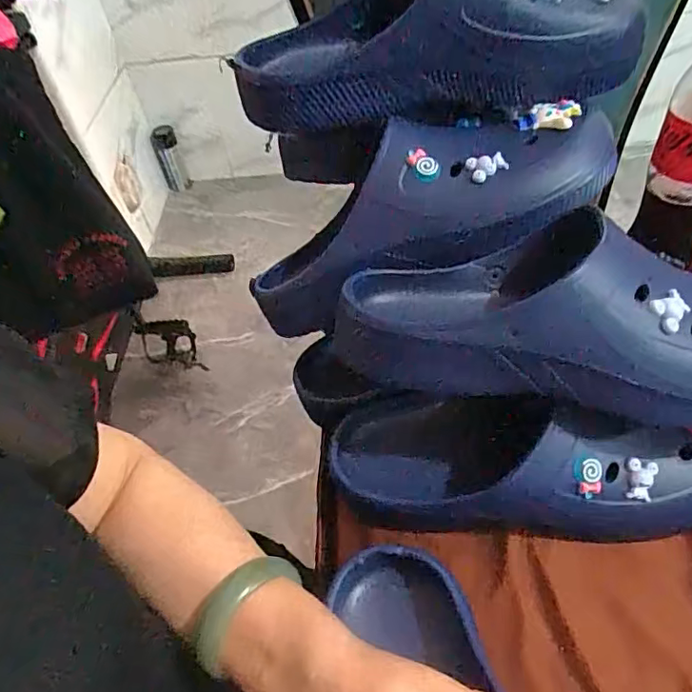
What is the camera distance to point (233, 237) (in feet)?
5.478

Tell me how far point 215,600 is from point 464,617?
135 mm

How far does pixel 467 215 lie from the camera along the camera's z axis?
0.373 meters

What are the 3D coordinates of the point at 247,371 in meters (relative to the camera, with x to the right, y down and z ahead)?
(-0.237, 0.063, 1.307)

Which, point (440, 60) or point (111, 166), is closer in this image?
point (440, 60)

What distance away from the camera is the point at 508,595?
332 millimetres

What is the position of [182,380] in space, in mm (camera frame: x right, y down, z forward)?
(-376, 81, 1260)

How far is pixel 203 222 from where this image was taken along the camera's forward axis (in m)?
1.756

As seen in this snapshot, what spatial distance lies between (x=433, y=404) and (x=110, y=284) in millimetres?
533

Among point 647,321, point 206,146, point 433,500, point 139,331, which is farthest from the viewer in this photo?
point 206,146

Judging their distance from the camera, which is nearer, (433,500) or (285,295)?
(433,500)

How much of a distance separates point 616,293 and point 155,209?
1811 millimetres

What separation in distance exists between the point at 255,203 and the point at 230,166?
0.609 ft

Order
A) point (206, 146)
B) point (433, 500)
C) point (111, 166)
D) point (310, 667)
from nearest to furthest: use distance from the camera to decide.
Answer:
point (310, 667)
point (433, 500)
point (111, 166)
point (206, 146)

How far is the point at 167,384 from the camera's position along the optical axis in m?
1.266

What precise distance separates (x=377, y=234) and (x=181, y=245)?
1338 millimetres

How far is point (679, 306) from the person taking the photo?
0.290 m

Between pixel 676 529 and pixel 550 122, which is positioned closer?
pixel 676 529

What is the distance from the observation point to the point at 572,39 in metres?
0.391

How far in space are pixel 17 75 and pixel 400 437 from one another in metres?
0.551

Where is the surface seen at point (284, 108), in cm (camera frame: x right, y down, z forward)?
(-4.2, -16.4, 38.5)

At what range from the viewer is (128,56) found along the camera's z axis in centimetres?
162.2

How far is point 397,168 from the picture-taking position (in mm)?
379
